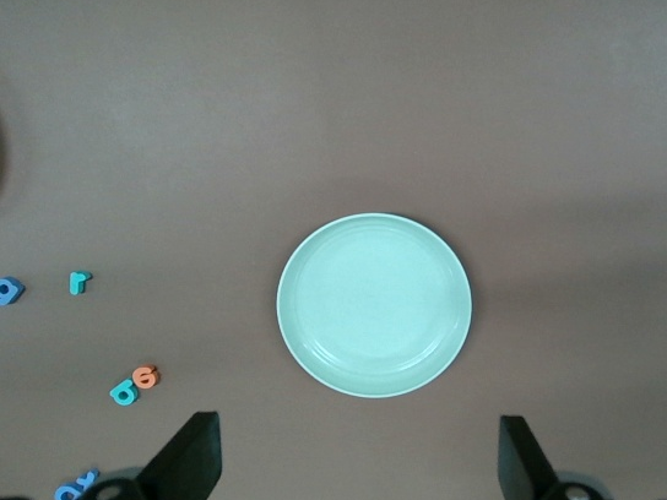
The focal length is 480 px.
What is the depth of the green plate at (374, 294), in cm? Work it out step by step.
Physical size ≈ 19.8 cm
Opposite edges: (277, 305), (471, 305)
Apparent size = 471 - 277 = 194 px
Distance = focal length * physical size / apparent size = 480 * 19.8 / 194 = 49.0 cm
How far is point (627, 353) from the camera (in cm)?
51.7
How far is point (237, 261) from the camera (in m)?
0.500
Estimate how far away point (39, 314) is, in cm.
51.7
